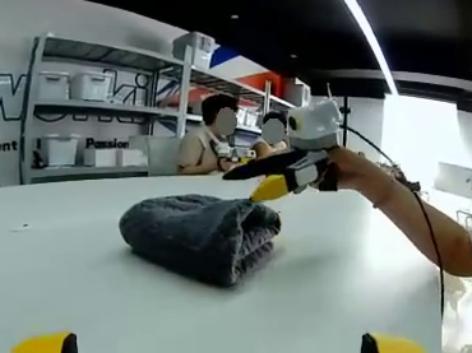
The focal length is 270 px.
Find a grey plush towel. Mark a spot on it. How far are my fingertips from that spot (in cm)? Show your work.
Where the fingertips would meet: pixel (224, 319), depth ≈ 12.4 cm
Grey plush towel: pixel (209, 238), depth ≈ 28.7 cm
Ahead = object depth - fingertip depth = 28.7 - 12.4 = 16.3 cm
Right of the fingertips ≈ -1.9 cm
Down from the fingertips ≈ -2.5 cm
Distance = sqrt(ahead^2 + right^2 + down^2) = sqrt(16.3^2 + (-1.9)^2 + (-2.5)^2) = 16.6 cm
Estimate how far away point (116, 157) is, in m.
2.32
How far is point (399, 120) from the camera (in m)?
4.88
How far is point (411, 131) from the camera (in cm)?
472.6
